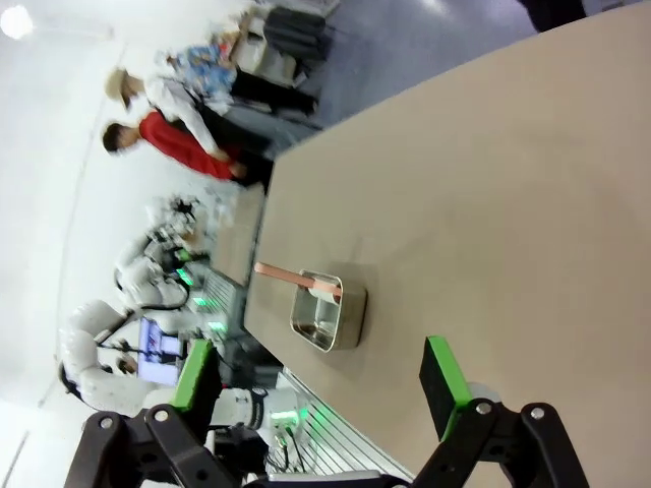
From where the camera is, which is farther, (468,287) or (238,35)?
(238,35)

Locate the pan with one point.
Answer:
(329, 312)

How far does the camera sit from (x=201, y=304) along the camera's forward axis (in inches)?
109.94

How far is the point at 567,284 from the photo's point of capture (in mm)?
312

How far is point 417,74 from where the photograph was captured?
6.732 feet

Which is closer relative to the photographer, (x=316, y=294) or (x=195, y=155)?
(x=316, y=294)

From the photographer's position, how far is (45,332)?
10.925ft

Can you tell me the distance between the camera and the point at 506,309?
37.5cm

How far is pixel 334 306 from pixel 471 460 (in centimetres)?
62.9

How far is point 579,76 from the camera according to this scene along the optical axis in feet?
1.029

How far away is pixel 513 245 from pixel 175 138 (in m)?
1.891

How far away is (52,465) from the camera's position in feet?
9.243

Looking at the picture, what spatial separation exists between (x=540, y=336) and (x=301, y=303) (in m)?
0.490

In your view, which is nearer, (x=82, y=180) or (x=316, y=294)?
(x=316, y=294)

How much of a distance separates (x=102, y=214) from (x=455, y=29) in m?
3.723

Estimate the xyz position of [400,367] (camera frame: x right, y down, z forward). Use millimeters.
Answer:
(106, 170, 510)

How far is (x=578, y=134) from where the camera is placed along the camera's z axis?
317 millimetres

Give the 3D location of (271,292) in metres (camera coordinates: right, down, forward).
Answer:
(-0.156, 0.117, 1.022)
